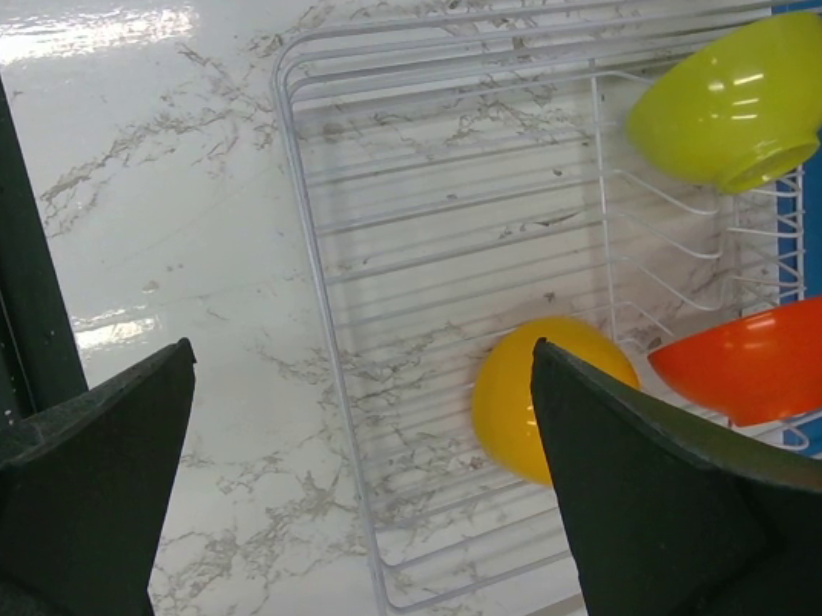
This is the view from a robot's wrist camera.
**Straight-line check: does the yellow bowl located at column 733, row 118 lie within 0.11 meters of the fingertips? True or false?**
false

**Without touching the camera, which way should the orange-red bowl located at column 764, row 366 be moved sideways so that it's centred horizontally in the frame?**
left

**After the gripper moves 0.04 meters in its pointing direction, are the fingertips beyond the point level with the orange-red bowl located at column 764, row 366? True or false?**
false

